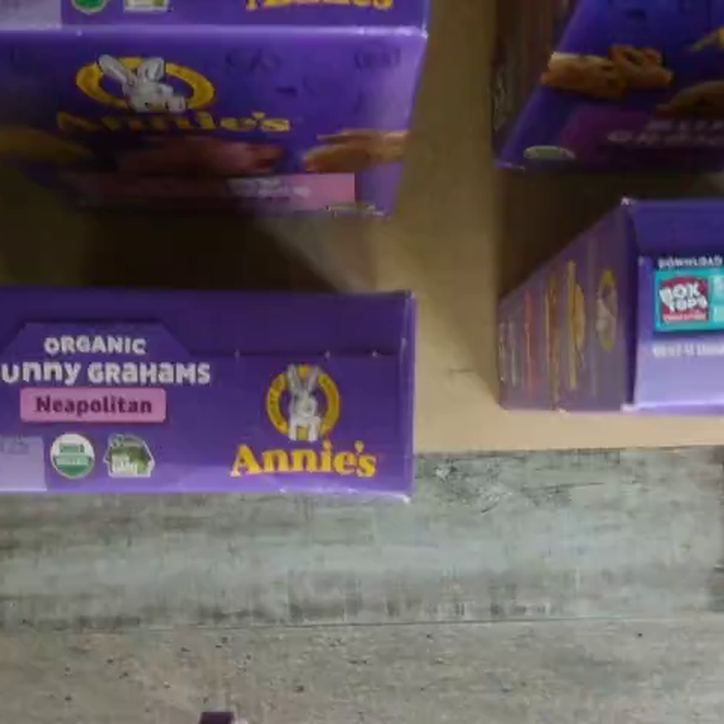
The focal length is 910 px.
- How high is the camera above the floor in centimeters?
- It's 47 centimeters up.
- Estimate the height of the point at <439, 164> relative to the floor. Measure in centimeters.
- It's 7 centimeters up.
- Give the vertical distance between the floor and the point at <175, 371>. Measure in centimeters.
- It's 27 centimeters up.
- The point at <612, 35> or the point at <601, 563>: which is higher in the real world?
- It's the point at <612, 35>.
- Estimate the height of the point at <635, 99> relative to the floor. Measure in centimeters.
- Its height is 16 centimeters.
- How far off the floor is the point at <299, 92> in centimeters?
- Its height is 24 centimeters.
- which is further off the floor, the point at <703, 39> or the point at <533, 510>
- The point at <703, 39> is higher.
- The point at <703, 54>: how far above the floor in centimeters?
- Its height is 20 centimeters.
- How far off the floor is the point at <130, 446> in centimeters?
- It's 27 centimeters up.
